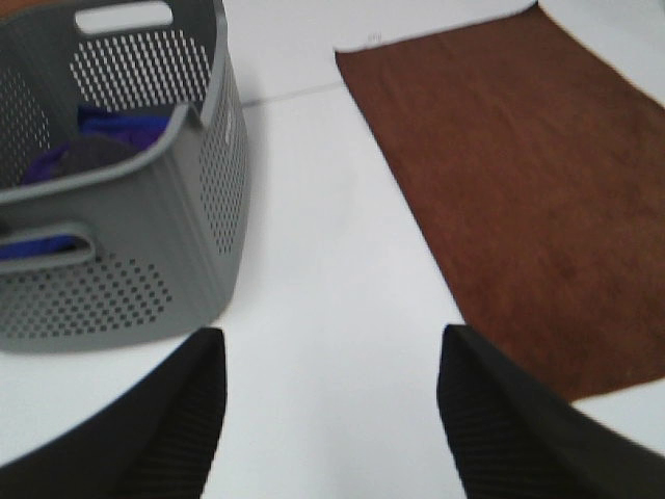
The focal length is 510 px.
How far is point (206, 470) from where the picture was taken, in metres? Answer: about 0.106 metres
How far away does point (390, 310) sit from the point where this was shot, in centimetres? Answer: about 46.1 centimetres
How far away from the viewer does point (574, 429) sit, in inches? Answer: about 3.0 inches
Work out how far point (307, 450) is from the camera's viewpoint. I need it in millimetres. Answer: about 384 millimetres
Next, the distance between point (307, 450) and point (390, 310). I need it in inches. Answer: about 5.5 inches
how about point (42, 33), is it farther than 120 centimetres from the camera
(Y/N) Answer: N
